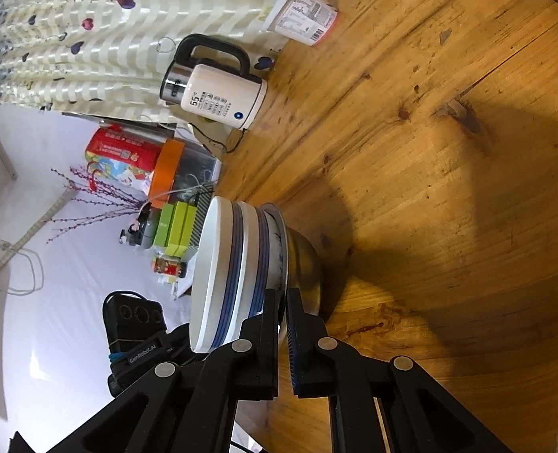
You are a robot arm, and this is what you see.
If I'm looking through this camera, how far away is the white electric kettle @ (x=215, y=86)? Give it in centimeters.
46.8 cm
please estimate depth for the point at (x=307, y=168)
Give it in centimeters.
24.8 cm
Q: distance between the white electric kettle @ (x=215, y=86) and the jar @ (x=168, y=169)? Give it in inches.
16.9 in
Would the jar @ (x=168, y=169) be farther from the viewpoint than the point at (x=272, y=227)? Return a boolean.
true
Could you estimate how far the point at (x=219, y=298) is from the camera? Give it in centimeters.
12.5 cm
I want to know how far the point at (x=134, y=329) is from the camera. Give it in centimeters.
22.8 cm
